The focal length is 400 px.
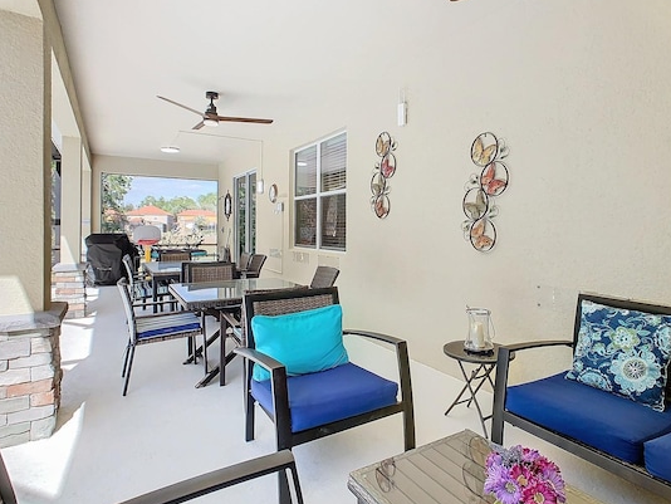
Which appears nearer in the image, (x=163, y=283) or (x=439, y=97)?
(x=439, y=97)

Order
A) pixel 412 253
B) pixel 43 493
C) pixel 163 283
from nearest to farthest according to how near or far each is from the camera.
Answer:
pixel 43 493, pixel 412 253, pixel 163 283

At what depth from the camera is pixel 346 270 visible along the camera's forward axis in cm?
482

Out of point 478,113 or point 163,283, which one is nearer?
point 478,113

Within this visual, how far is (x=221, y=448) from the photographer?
2.40m

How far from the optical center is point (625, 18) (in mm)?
2128

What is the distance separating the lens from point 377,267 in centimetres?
426

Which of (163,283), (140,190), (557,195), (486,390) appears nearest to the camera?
(557,195)

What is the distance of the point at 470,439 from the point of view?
5.46 ft

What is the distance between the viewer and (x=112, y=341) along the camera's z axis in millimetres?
4634

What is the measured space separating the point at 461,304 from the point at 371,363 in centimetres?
118

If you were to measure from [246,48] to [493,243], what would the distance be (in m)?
2.72

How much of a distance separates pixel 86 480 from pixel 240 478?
4.79ft

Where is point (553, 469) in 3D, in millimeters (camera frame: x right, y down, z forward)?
(608, 604, 1086)

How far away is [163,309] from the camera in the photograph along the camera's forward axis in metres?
6.49

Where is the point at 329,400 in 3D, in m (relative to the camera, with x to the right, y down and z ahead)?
(-0.02, 0.73, 2.01)

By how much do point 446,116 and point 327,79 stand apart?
1617mm

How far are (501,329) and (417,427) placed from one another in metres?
0.93

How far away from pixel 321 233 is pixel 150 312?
2814mm

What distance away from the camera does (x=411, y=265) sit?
3754 mm

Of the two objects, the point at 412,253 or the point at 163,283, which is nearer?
the point at 412,253

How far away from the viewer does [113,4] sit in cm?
299

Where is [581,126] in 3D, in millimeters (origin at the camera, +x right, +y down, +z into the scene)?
(1512, -773, 2363)
